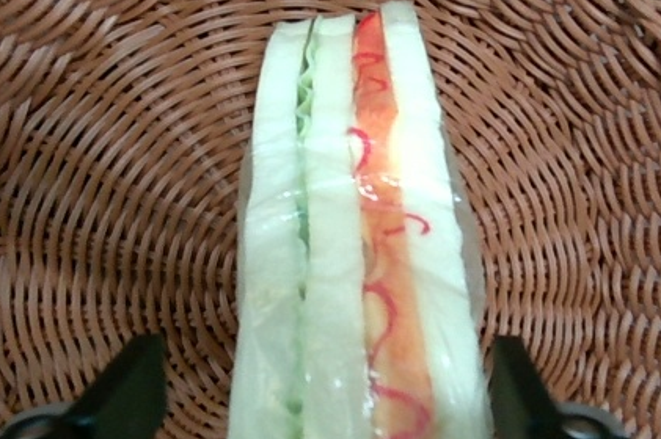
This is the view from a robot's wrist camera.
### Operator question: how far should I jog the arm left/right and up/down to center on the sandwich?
Slide 6 mm right and 33 mm up.

